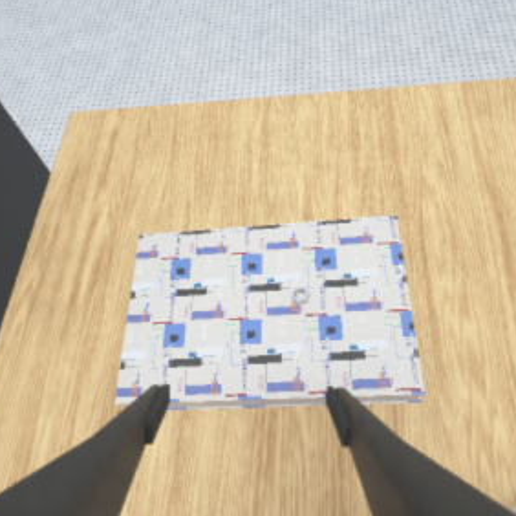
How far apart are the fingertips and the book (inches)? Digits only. 9.4
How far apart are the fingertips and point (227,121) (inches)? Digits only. 17.1
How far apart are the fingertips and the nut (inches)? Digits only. 9.7
